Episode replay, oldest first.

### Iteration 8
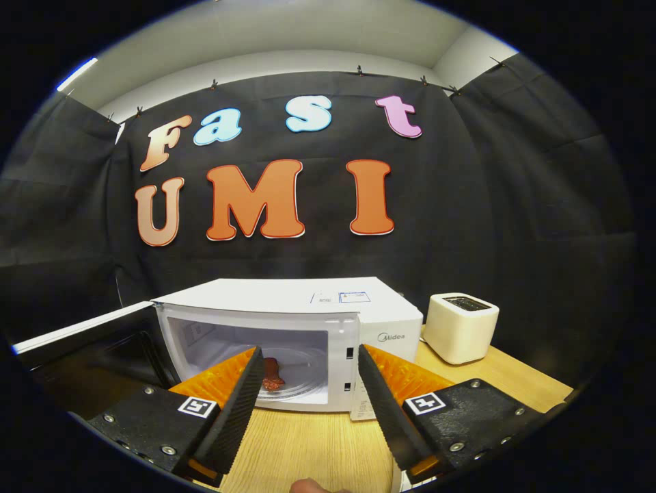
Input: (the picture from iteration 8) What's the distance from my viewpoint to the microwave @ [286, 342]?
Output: Somewhere near 0.510m.

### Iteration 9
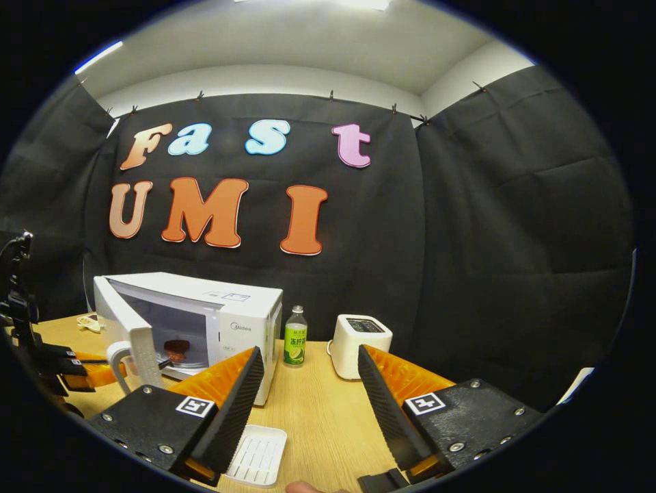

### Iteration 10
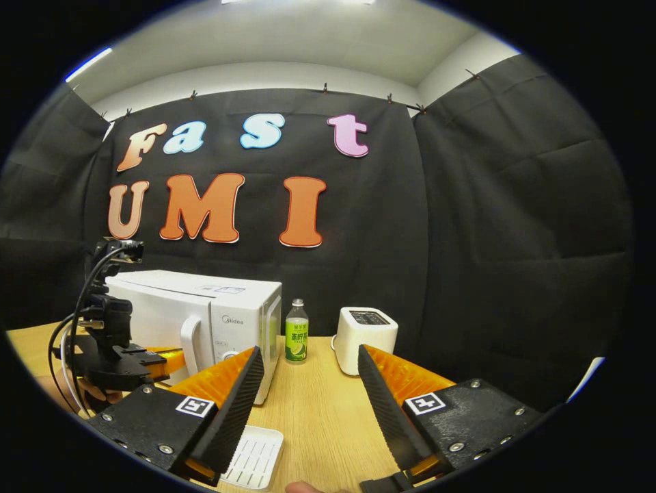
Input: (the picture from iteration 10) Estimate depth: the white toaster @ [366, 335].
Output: I'd estimate 0.435m.
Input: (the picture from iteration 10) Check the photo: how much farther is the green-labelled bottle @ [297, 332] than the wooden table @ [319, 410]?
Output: 0.207m farther.
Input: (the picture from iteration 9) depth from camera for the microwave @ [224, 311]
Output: It's roughly 0.298m from the lens.
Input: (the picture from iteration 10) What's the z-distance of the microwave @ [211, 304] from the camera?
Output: 0.280m.
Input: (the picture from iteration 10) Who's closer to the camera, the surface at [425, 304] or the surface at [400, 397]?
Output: Should be the surface at [400, 397].
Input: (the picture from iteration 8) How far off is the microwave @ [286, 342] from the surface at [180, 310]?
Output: Around 0.331m.
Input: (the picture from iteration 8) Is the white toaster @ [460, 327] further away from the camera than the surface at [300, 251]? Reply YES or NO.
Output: NO
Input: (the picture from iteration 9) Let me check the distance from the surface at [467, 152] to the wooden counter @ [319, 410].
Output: Just about 1.157m.
